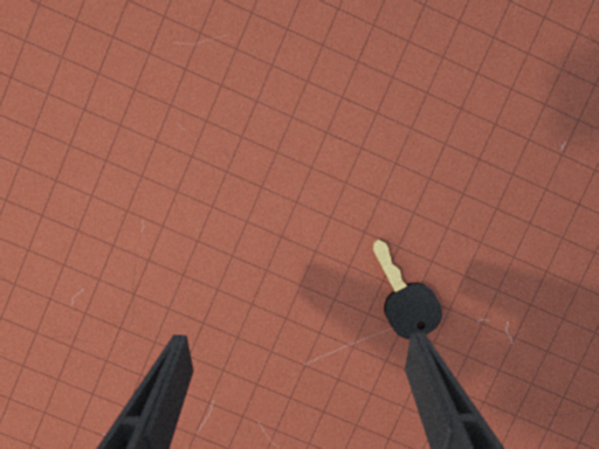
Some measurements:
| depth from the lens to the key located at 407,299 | 17 cm |
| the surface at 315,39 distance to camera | 16 cm |
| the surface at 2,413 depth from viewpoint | 17 cm |
